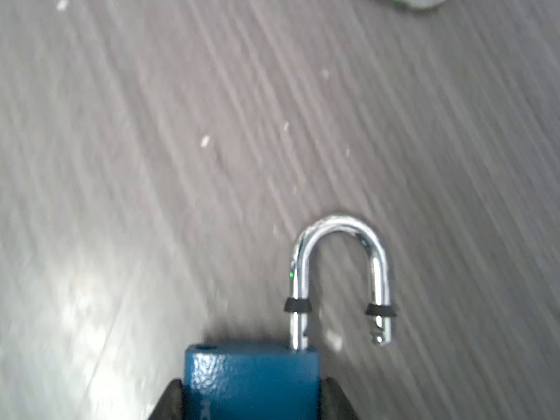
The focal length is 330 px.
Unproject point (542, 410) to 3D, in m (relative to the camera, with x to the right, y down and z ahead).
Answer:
(0.082, 0.059, 0.111)

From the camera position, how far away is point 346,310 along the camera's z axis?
4.23 inches

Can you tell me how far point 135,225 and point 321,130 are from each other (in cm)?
6.9

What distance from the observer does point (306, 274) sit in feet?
0.341

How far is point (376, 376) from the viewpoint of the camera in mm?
106

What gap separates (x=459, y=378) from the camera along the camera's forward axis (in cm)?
10.9

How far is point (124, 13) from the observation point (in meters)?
0.110

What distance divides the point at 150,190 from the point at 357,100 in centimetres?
7.5

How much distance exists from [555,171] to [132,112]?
0.145m

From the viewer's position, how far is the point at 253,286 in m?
0.105

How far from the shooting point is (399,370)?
0.107 m

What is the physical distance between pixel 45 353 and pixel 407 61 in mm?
150

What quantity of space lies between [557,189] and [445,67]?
5.4 centimetres

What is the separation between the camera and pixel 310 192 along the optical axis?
0.362ft

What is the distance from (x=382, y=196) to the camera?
11.3 cm

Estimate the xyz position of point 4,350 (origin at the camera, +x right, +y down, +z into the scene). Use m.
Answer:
(-0.087, 0.041, 0.096)

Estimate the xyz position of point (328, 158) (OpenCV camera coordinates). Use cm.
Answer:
(1.5, -1.6, 11.2)

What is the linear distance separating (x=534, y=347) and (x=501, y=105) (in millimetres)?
75
